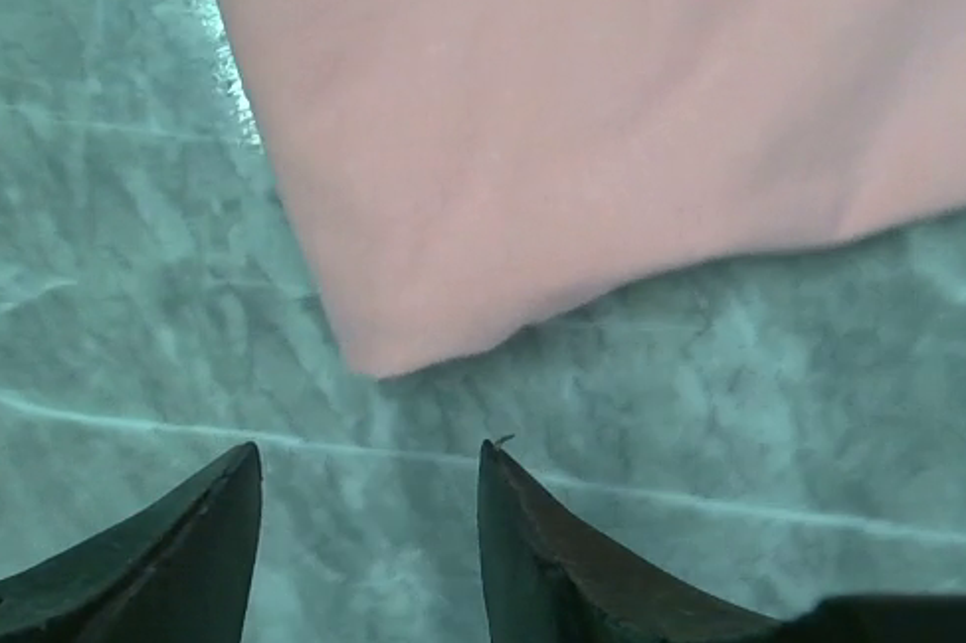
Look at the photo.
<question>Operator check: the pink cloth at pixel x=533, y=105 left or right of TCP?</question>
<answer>Right</answer>
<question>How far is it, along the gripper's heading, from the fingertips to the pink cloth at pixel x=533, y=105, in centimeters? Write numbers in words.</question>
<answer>Seven centimetres</answer>
